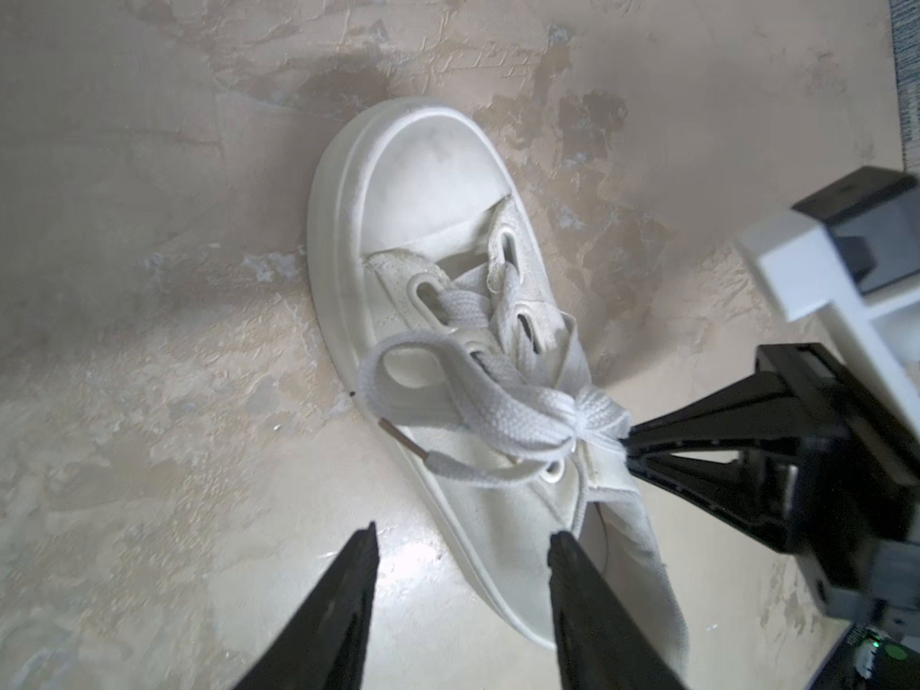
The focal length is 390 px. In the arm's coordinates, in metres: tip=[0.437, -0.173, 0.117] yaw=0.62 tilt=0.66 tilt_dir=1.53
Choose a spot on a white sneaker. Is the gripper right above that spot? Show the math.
White sneaker: pixel (394, 238)
Spot straight below the gripper: (368, 456)
Error right in the picture: about -0.002 m
Error up in the picture: about 0.085 m
Picture right, in the arm's axes = (cos(yaw), sin(yaw)) = (cos(0.62), sin(0.62)) = (0.814, 0.581)
Picture up, in the arm's axes = (-sin(yaw), cos(yaw)) = (-0.581, 0.814)
Move = error right * picture right + error up * picture up = -0.002 * (0.814, 0.581) + 0.085 * (-0.581, 0.814) = (-0.051, 0.068) m
New position = tip + move = (0.437, -0.173) + (-0.051, 0.068) = (0.386, -0.105) m
Length of the move = sqrt((-0.051)^2 + 0.068^2) = 0.085 m
Lined up (within 0.02 m)? 0.085 >= 0.02, so no
